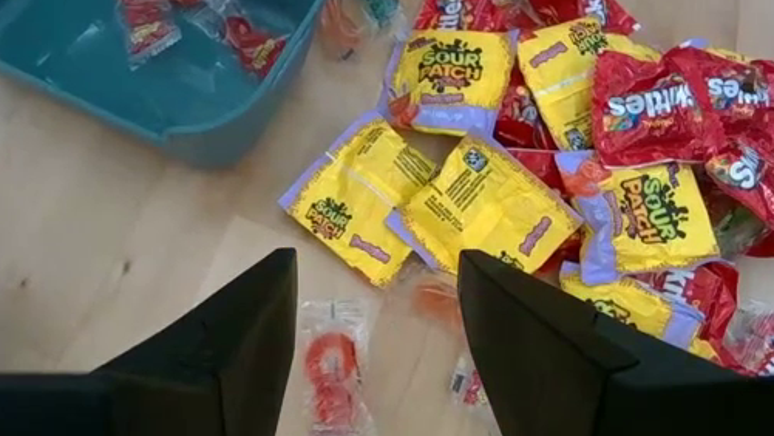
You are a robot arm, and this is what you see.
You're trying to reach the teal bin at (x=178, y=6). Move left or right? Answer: Left
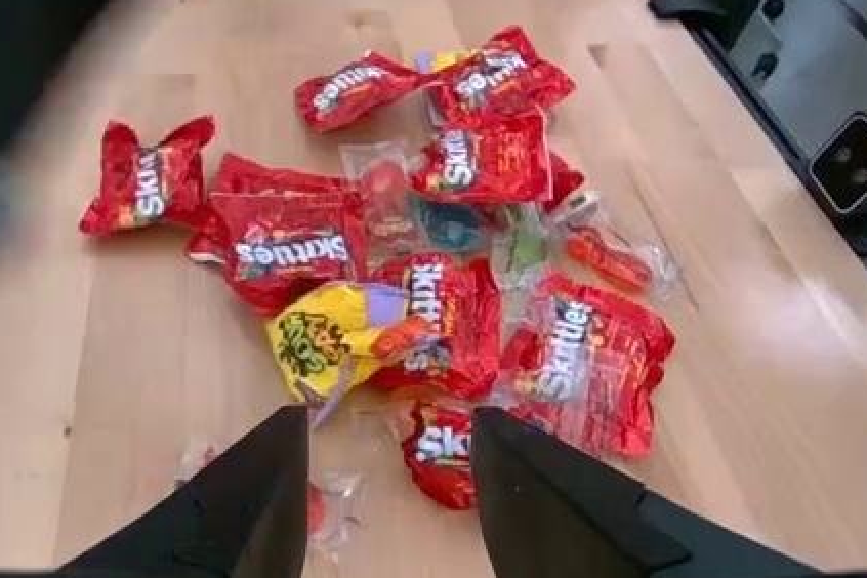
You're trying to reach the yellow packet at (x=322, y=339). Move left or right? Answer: Left
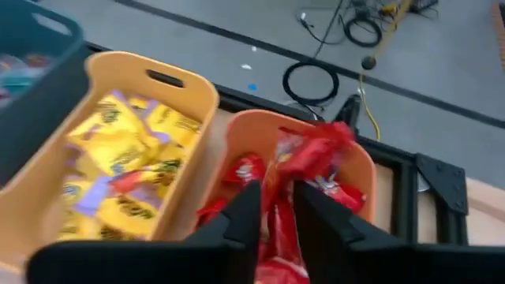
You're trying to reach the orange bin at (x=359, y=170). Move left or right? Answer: Right
